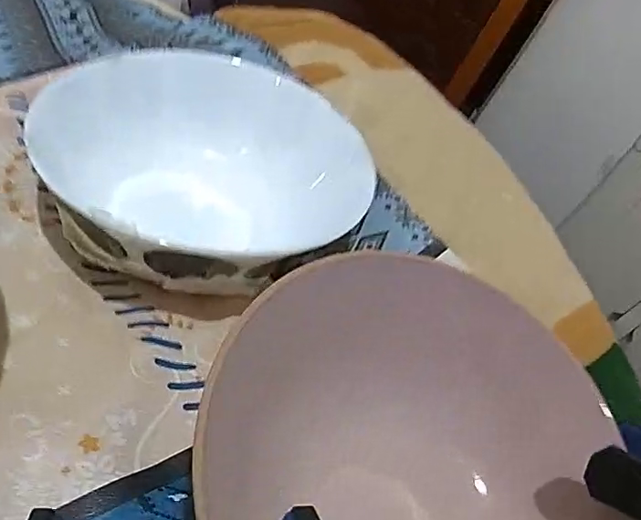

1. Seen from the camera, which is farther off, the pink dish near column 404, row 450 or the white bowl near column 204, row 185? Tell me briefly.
The white bowl is further away.
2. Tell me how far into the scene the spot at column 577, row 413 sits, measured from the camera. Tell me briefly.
18.8 cm or so.
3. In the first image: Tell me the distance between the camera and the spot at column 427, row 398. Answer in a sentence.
The camera is 19.7 cm from the spot at column 427, row 398.
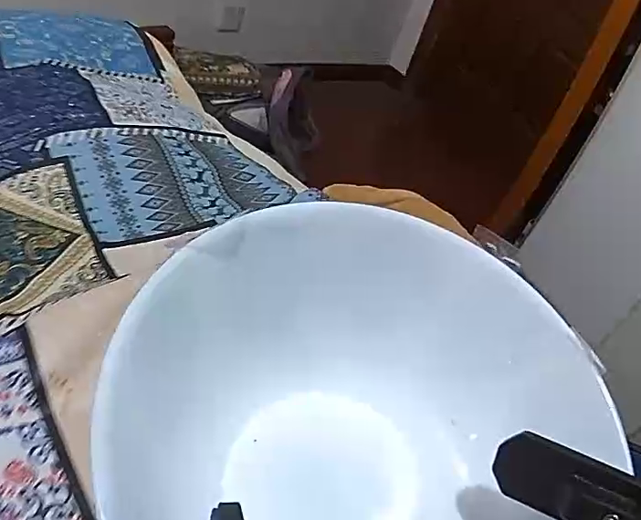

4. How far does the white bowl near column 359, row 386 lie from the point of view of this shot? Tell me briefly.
It's 17.4 cm away.
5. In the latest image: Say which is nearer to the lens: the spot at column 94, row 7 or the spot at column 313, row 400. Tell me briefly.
That would be the spot at column 313, row 400.
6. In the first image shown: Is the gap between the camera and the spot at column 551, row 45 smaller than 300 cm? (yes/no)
Yes.
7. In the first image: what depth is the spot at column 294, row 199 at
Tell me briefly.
Looks like 25.9 cm.
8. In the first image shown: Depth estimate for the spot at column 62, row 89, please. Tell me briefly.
About 22.2 cm from the camera.
